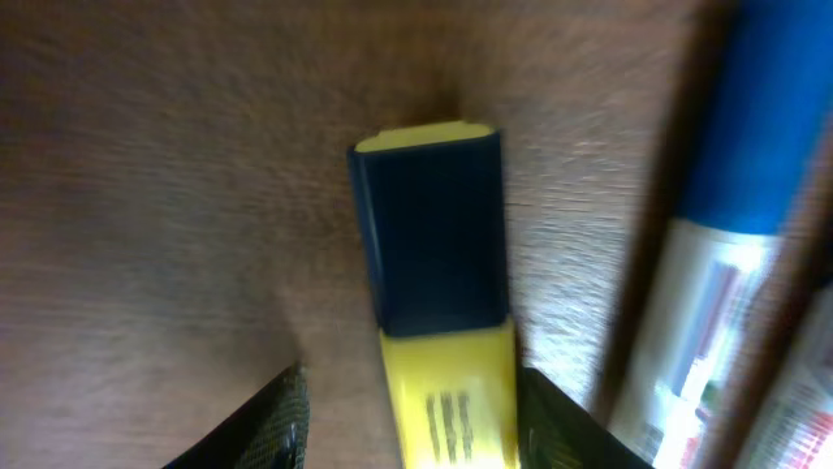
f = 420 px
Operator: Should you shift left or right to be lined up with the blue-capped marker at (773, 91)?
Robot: Right.
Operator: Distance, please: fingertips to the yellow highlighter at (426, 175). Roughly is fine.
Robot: 0.05 m.
